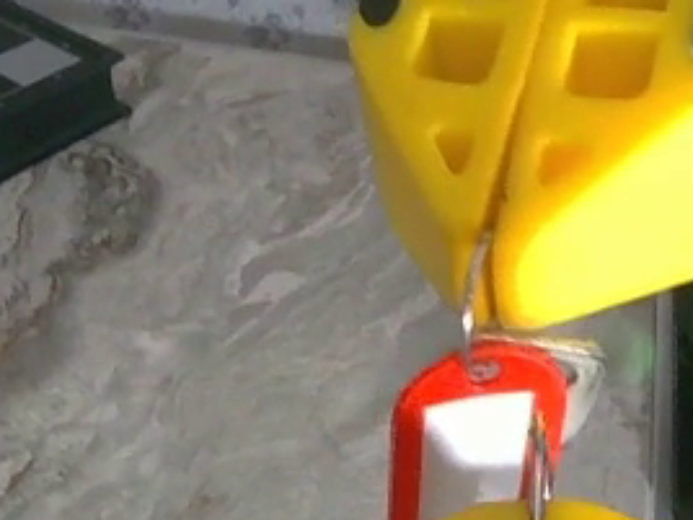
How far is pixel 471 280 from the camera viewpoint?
112 mm

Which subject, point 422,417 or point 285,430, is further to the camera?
point 285,430

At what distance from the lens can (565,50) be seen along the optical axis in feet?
0.387

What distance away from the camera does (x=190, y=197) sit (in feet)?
2.011

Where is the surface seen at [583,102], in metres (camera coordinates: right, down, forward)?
(0.027, -0.018, 0.114)

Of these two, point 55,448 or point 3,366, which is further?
point 3,366

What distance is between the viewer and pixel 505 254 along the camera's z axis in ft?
0.364

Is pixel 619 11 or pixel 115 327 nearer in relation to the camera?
pixel 619 11

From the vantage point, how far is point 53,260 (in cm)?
57.3

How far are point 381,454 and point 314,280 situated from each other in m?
0.120

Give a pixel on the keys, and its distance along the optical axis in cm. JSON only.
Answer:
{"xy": [464, 428], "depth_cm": 11.8}

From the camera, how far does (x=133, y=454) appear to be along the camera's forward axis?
475 millimetres

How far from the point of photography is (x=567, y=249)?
0.113 metres

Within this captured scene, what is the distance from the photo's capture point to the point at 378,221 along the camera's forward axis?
59.4 cm

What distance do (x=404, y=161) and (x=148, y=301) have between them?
1.450ft

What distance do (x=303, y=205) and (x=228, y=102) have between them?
123mm

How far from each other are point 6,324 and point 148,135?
6.71 inches

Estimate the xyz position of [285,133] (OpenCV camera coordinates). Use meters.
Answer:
(-0.037, -0.082, 0.662)
